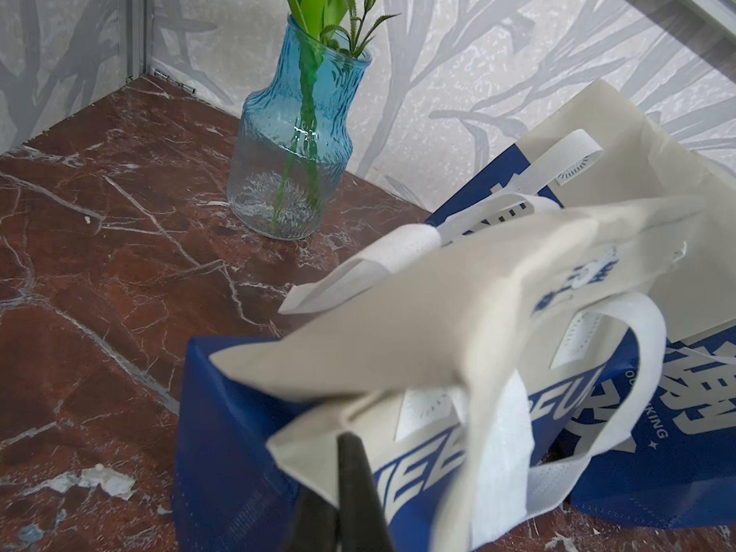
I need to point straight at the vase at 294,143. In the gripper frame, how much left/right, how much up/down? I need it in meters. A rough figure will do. It's 0.04 meters to the left and 0.04 meters up in the gripper's frame.
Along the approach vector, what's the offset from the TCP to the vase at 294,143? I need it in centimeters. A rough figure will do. I'd say 28 centimeters.
